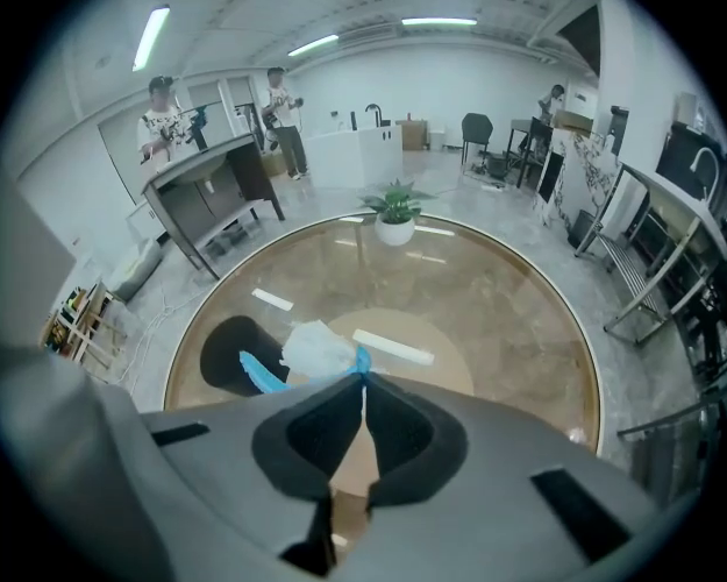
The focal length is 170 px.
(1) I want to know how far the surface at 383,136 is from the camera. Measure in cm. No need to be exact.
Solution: 166 cm.
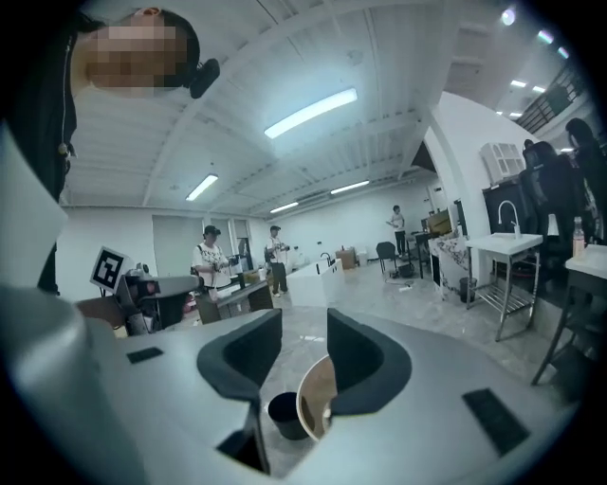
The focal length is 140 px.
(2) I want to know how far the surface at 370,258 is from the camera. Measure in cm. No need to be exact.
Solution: 473 cm.
